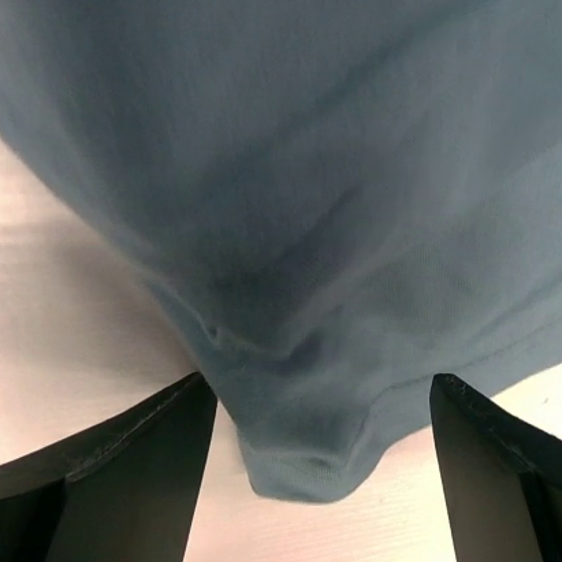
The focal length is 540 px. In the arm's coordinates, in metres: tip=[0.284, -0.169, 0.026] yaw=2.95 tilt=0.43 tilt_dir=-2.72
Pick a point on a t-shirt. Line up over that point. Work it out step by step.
T-shirt: at (372, 190)
Spot straight below the gripper: (318, 376)
Offset right in the image ≈ 0.012 m
Offset up in the image ≈ 0.056 m
Image right, in the arm's axes = (cos(yaw), sin(yaw)) = (cos(2.95), sin(2.95)) = (-0.982, 0.190)
Image up, in the arm's axes = (-sin(yaw), cos(yaw)) = (-0.190, -0.982)
Move = offset right × image right + offset up × image up = 0.012 × (-0.982, 0.190) + 0.056 × (-0.190, -0.982) = (-0.022, -0.053) m
New position = tip + move = (0.284, -0.169) + (-0.022, -0.053) = (0.262, -0.222) m
Length of the move = √((-0.022)² + (-0.053)²) = 0.057 m
Lined up before the move (within 0.02 m)? 0.057 ≥ 0.02, so no
